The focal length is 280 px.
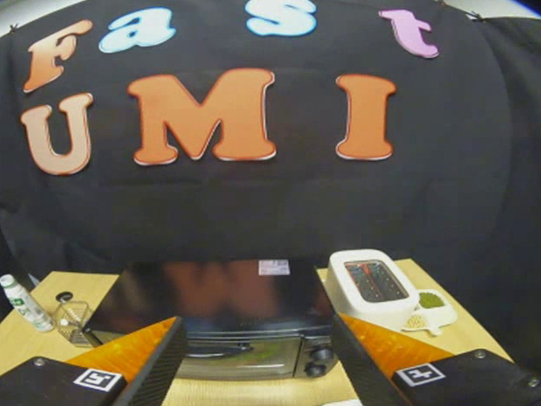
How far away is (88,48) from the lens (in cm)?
54.2

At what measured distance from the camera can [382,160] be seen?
0.684 metres

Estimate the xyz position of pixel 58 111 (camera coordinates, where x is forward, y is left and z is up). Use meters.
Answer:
(0.591, 0.586, 0.314)

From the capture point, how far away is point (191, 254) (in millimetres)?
734

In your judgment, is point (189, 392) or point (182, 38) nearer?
point (189, 392)

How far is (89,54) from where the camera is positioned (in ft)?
1.803

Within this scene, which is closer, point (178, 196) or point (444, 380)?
point (444, 380)

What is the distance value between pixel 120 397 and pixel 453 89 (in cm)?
93.6

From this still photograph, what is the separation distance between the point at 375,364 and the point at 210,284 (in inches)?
15.29

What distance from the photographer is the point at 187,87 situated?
1.960 ft

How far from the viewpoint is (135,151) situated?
0.644m

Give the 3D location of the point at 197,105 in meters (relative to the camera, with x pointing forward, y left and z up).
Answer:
(0.613, 0.166, 0.266)

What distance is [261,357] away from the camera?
336mm

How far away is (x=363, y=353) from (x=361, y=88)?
687 millimetres

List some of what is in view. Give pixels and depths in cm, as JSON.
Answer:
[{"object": "small dish", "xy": [429, 310], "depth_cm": 53.1}, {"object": "white toaster", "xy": [373, 285], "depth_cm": 45.7}, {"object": "shut toaster oven", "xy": [224, 316], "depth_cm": 35.4}, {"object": "bottle", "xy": [24, 303], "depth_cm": 40.9}]

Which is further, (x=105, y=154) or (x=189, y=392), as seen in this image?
(x=105, y=154)

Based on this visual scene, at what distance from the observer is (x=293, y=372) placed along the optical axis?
14.48 inches

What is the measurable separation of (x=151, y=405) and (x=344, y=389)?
18.18 inches
